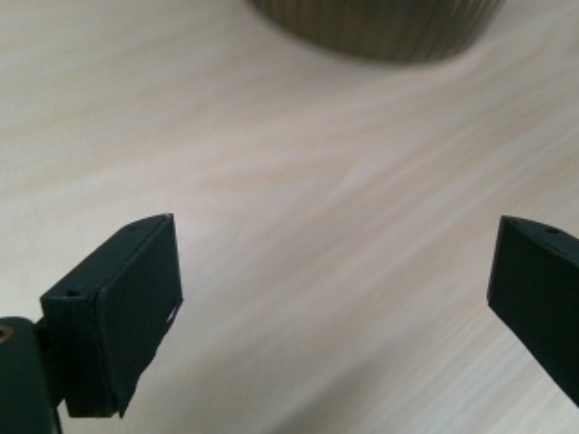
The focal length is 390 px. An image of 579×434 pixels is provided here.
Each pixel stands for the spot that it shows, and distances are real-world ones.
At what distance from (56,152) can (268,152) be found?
0.09m

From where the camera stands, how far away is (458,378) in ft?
0.43

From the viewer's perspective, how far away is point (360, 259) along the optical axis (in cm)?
15.0

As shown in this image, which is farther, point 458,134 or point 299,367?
point 458,134

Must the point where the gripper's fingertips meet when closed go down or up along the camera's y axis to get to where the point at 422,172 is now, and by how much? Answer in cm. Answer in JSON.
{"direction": "up", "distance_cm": 2.8}

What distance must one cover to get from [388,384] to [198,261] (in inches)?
3.02

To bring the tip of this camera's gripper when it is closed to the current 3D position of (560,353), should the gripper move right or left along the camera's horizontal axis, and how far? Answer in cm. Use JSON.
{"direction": "right", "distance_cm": 4.0}

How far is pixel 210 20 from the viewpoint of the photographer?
22.0 centimetres

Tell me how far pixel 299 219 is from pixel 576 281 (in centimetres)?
9.9

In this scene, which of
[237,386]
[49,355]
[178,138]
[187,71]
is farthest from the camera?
[187,71]

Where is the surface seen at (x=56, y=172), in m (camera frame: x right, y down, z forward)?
(-0.090, -0.017, 0.154)

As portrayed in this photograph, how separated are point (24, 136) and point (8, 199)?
31 mm

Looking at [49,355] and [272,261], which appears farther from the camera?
[272,261]

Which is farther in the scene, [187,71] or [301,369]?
[187,71]

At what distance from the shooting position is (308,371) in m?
0.13

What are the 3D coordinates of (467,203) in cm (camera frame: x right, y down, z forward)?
(7.9, -0.6, 17.2)

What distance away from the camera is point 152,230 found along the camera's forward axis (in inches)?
3.43

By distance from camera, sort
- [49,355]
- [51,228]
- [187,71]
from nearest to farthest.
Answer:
1. [49,355]
2. [51,228]
3. [187,71]

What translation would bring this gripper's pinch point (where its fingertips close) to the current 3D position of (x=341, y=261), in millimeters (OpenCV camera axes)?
(7, 9, 35)

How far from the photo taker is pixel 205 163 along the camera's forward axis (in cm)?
16.5

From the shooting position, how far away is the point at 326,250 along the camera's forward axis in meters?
0.15

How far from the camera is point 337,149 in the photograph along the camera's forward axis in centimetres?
17.9

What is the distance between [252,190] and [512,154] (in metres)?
0.13

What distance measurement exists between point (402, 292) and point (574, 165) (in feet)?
0.42

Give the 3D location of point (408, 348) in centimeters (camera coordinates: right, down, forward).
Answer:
(4.1, 4.5, 13.4)

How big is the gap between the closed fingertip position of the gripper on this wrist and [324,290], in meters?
0.03

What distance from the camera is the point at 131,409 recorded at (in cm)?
11.4
